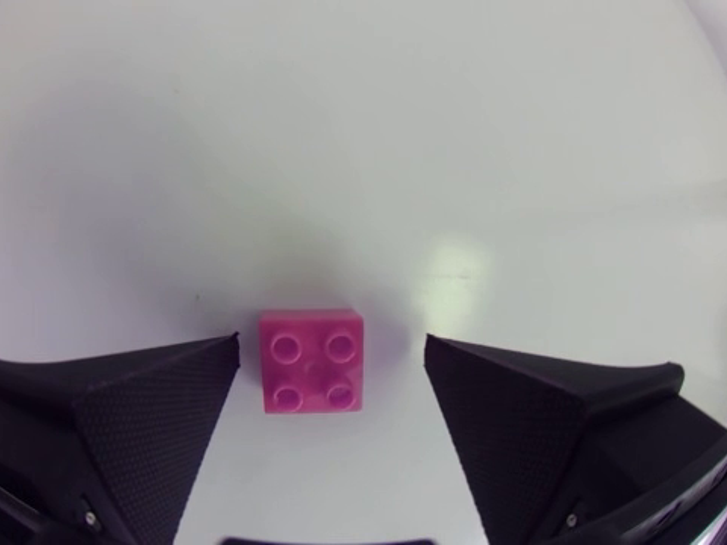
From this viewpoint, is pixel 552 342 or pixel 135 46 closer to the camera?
pixel 135 46

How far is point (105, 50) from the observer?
95mm

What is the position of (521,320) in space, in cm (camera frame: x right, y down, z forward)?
(6.8, 2.1, 13.7)

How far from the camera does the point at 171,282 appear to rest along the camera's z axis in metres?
0.110

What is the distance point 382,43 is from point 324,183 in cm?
6.7

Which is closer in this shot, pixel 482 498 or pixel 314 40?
pixel 482 498

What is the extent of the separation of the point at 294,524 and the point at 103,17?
0.836 ft

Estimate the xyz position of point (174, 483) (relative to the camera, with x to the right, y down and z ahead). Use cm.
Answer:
(-4.3, 5.1, 6.2)

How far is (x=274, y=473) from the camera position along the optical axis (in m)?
0.121

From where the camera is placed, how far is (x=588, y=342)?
0.147 meters

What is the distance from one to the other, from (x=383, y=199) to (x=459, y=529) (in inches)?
6.72

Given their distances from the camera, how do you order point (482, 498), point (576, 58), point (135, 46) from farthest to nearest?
point (576, 58), point (135, 46), point (482, 498)

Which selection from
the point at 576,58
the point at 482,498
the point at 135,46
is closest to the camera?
the point at 482,498

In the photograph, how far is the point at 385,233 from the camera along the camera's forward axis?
123 mm

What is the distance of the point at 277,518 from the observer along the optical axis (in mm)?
122

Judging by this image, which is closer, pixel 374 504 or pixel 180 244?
pixel 180 244

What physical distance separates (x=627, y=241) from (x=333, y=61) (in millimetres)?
175

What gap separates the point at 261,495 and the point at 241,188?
0.413 ft

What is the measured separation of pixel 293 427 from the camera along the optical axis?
0.397ft

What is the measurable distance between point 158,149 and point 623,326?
24.0 centimetres

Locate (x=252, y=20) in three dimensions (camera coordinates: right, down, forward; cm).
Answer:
(-4.4, -10.3, 10.8)

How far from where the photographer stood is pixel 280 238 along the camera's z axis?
0.116m

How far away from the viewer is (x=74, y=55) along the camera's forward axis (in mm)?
91
